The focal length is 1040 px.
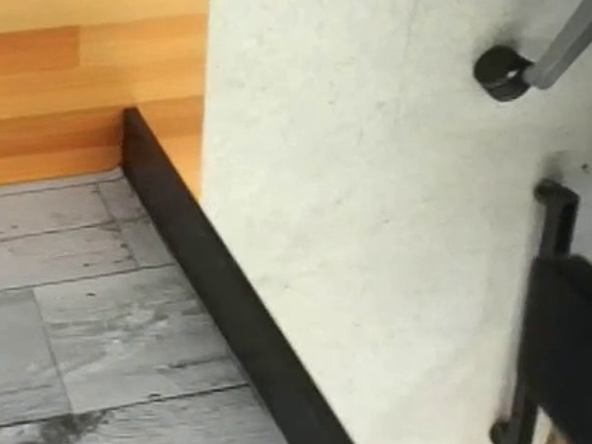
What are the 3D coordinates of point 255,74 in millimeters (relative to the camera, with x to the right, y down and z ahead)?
(-54, -190, 1345)

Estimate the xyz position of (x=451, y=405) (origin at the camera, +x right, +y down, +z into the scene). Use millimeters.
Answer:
(246, 301, 1821)

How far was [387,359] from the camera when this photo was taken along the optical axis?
1708 millimetres

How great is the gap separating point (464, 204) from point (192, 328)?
42.91 inches

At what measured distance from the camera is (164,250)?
617 millimetres

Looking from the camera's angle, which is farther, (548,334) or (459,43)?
(459,43)

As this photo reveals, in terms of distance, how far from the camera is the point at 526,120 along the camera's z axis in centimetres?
156.1

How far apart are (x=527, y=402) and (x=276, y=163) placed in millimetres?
625

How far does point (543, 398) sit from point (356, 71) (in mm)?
1259

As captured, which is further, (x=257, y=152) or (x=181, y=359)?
(x=257, y=152)

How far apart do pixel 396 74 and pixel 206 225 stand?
0.906 m

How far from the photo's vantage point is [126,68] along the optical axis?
0.660m

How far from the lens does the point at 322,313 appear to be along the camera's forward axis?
160.5 centimetres

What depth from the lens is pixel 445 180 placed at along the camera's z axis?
1.563 m

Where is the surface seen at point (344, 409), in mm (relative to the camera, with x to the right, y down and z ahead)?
(70, 299, 1728)

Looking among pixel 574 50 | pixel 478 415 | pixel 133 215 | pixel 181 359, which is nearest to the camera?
pixel 181 359

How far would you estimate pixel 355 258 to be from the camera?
1573 millimetres

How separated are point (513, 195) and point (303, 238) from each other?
1.075 feet

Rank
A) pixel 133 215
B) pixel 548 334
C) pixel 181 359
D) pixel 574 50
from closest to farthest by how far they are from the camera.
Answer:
pixel 548 334 → pixel 181 359 → pixel 133 215 → pixel 574 50

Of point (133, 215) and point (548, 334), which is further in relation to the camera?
point (133, 215)

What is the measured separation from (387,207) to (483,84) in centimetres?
21.7

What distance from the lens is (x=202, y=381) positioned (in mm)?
518

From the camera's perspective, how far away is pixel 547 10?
1.476 m
